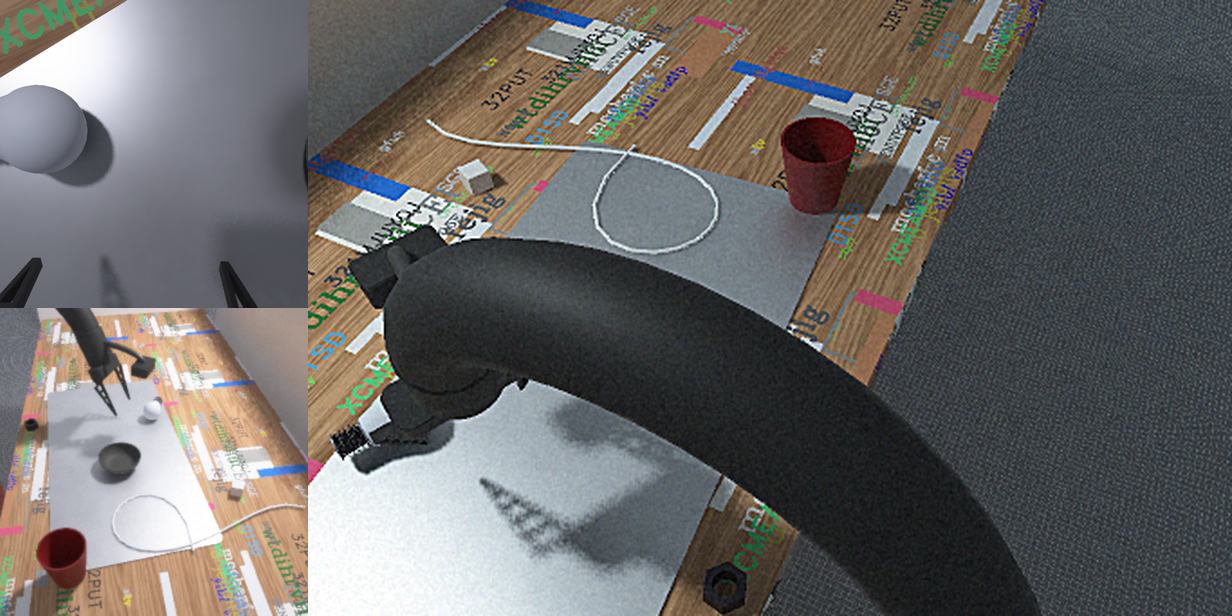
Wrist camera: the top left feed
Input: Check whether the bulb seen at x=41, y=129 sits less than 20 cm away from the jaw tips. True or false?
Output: true
